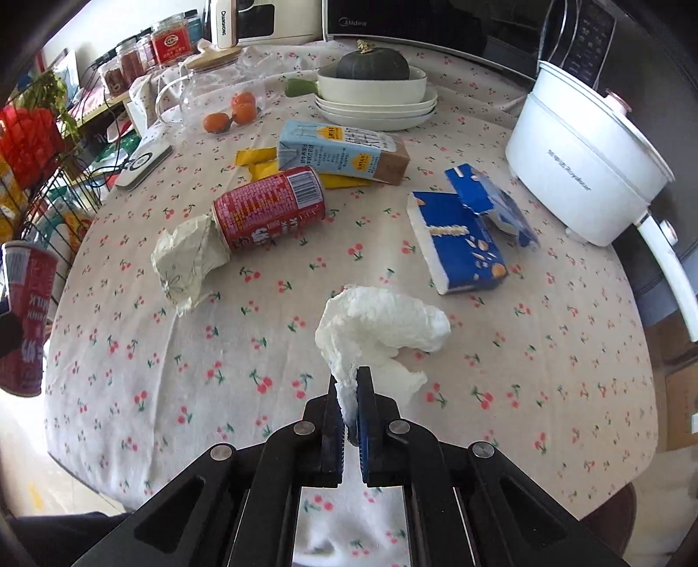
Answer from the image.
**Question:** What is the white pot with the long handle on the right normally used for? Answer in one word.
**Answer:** Cooking

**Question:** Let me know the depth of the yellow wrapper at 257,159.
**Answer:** About 0.255 m from the camera.

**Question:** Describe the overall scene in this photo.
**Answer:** A black two-fingered gripper is holding a crumpled white tissue over a table covered with a floral or cherry-patterned cloth. Scattered on the table are empty-looking packages, a can and more crumpled paper. Behind them are stacked white bowls, a clear glass pitcher, a white electric pot and a microwave.

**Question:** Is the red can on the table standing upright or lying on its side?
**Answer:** Lying on its side

